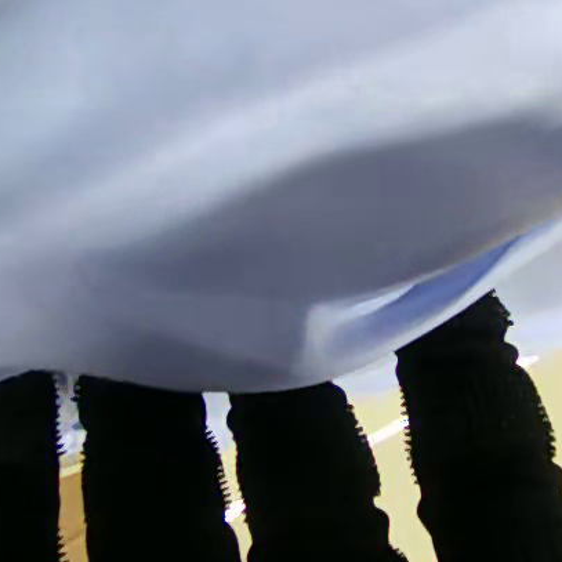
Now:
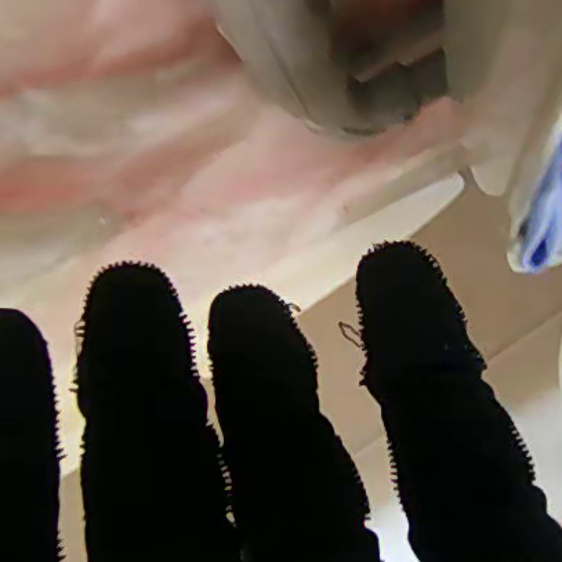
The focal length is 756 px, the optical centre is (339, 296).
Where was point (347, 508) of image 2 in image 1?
on the gripper
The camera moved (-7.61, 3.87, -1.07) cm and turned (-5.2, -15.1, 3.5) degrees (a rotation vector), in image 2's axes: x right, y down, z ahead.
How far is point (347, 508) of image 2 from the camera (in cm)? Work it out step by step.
Match in image 1: it moves with the camera, so can't triangulate
Depth by eye: about 10.6 cm
